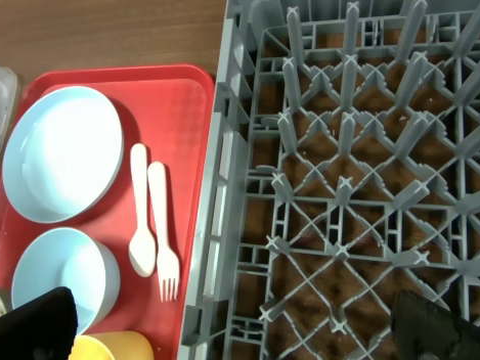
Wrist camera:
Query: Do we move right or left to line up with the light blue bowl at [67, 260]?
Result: Left
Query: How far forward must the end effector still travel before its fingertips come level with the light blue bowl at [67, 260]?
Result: Approx. 24.3 cm
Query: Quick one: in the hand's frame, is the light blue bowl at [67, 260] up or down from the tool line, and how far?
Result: Down by 17.4 cm
